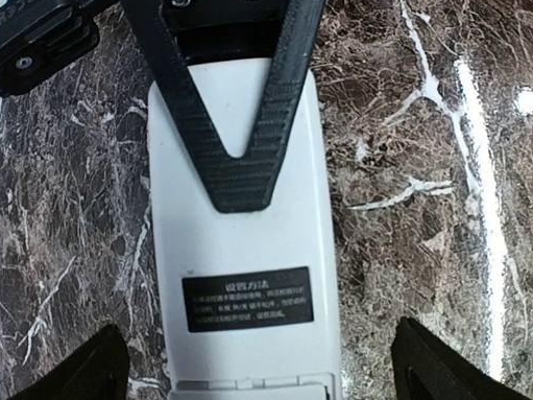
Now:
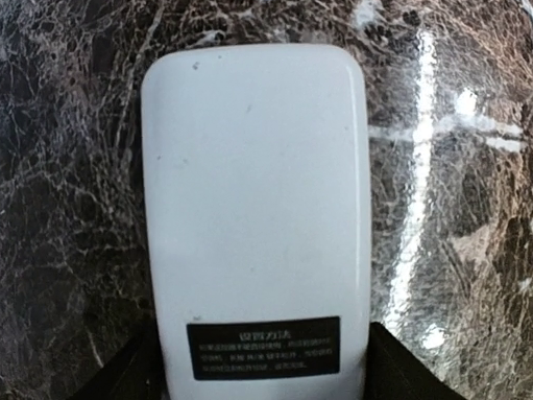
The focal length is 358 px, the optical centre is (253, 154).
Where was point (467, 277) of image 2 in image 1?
[437, 258]
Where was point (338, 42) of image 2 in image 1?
[352, 170]
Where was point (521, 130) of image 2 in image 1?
[450, 181]
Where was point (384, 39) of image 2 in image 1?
[372, 162]
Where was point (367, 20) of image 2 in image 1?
[363, 156]
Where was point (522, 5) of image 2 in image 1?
[443, 113]
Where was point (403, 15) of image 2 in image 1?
[378, 147]
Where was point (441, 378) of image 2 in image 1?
[441, 312]
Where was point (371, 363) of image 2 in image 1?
on the gripper
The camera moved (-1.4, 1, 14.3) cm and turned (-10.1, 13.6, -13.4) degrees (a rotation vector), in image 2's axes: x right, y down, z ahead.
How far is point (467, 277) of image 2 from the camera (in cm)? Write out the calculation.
In image 1: (437, 258)
Lens distortion: too large to triangulate
Depth ≈ 9.4 cm
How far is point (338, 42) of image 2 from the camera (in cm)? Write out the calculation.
In image 1: (352, 170)
Lens distortion: too large to triangulate
Depth ≈ 9.8 cm
